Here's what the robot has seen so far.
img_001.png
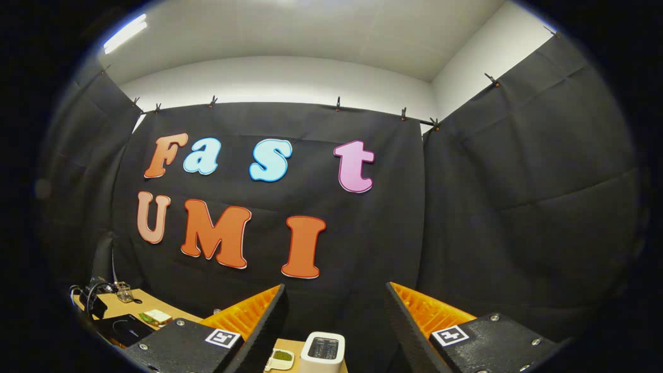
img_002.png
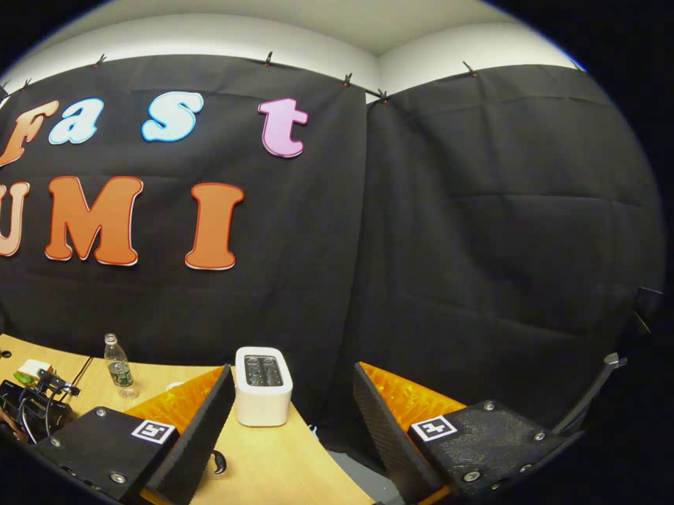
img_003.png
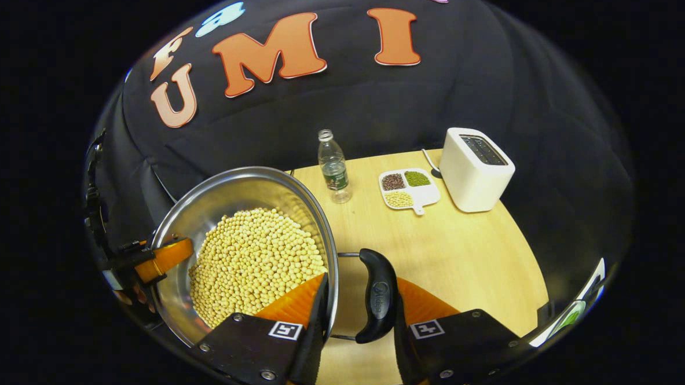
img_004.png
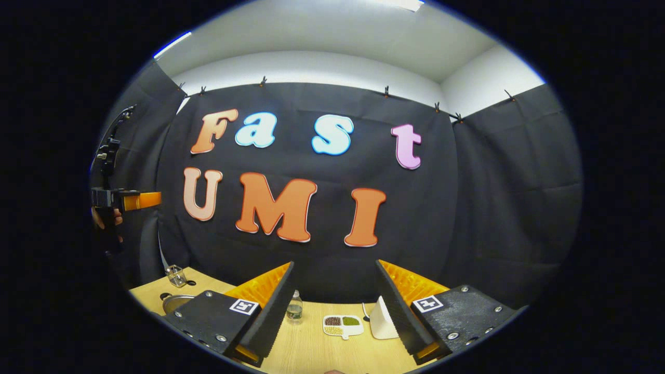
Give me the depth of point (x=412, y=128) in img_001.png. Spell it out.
Ninety-nine centimetres
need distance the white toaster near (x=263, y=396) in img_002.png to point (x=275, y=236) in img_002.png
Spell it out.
Fifty-four centimetres
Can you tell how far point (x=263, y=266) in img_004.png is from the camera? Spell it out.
Fifty-nine centimetres
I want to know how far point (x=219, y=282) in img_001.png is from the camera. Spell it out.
Sixty-nine centimetres
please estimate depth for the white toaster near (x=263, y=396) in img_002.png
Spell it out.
Forty-one centimetres
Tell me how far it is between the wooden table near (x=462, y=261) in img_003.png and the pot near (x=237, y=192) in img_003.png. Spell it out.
Thirty-eight centimetres
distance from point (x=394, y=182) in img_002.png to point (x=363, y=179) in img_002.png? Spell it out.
Thirteen centimetres
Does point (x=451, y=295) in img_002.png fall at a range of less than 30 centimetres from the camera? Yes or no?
No
